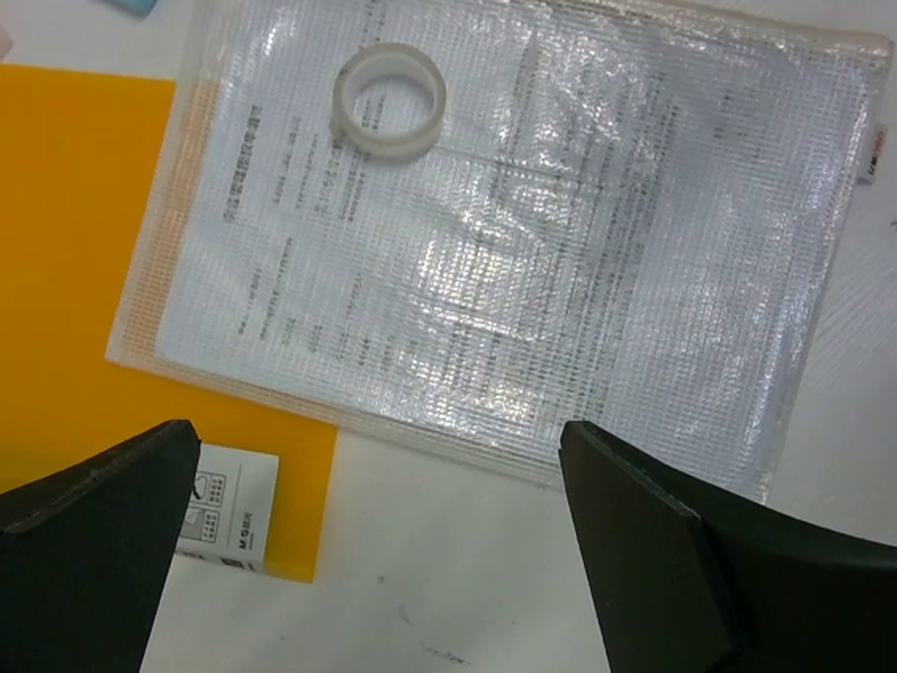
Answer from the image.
If the image is covered over from the bottom upward, is the orange folder hidden before the tape roll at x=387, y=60? Answer in JSON.
=> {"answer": "yes"}
In Hebrew reading order, which of the orange folder or the tape roll would be read last? Answer in JSON.
=> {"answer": "the orange folder"}
If the orange folder were pushed directly away from the centre of the photo, which way would it move in the image, right or left? Answer in JSON.
=> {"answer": "left"}
